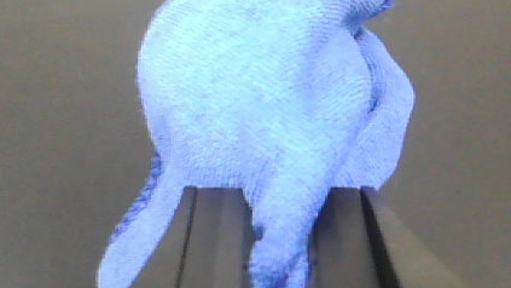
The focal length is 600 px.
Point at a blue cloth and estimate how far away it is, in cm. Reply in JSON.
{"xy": [274, 97], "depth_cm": 12.3}
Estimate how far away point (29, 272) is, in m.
0.320
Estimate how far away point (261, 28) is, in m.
0.136
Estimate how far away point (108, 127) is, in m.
0.383
